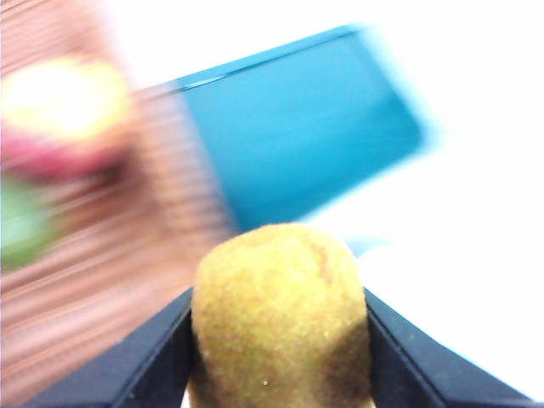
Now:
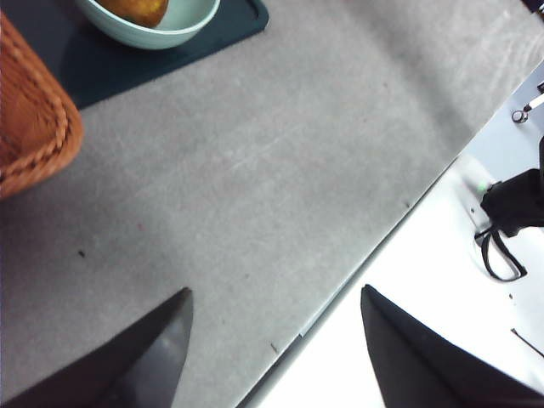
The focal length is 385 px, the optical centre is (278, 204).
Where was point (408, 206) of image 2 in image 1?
out of view
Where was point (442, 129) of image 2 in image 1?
out of view
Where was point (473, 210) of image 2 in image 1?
out of view
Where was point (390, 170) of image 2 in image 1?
out of view
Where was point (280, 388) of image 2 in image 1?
out of view
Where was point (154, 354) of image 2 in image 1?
on the gripper
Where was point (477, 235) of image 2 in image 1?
out of view
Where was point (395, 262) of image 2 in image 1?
out of view
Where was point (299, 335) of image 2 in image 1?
out of view
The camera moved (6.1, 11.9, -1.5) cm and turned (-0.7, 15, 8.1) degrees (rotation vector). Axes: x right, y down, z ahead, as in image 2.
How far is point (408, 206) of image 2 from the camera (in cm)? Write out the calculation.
Match in image 1: out of view, so can't triangulate
Estimated depth ≈ 42.3 cm
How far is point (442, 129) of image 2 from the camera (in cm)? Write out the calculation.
Match in image 1: out of view, so can't triangulate
Estimated depth ≈ 49.7 cm
